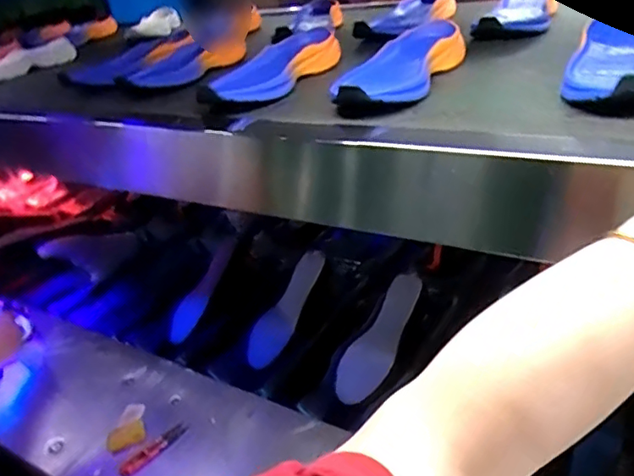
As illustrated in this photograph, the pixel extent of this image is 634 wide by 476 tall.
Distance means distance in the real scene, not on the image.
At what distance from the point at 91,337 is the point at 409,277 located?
599mm

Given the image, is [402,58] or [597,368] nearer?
[597,368]

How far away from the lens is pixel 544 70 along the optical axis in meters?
0.65

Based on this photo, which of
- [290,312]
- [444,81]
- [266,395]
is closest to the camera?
[444,81]

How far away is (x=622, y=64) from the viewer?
1.812ft

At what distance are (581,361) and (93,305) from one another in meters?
1.21

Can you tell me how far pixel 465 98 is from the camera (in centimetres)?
59.5

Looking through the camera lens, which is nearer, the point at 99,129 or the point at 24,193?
the point at 99,129

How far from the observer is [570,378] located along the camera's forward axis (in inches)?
9.48

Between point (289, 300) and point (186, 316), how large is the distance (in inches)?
9.28

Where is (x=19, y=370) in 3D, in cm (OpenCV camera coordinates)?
(-54.7, 24.4, 105.4)

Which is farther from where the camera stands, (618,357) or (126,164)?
(126,164)

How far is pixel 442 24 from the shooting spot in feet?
2.44

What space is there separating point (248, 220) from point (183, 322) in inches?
17.08

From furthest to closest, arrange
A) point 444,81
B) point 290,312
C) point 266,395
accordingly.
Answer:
point 290,312 > point 266,395 > point 444,81

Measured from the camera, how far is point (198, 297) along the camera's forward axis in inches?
45.79

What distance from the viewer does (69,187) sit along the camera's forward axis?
75.02 inches

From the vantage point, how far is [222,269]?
3.994 feet

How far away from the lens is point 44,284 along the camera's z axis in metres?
1.35

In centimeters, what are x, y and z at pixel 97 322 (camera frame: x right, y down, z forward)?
(-47.7, 18.3, 123.8)

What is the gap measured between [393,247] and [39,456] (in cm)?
73.2

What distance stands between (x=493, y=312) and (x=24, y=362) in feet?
3.57

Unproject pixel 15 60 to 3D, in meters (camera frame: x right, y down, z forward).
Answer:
(-0.660, -0.389, 1.253)
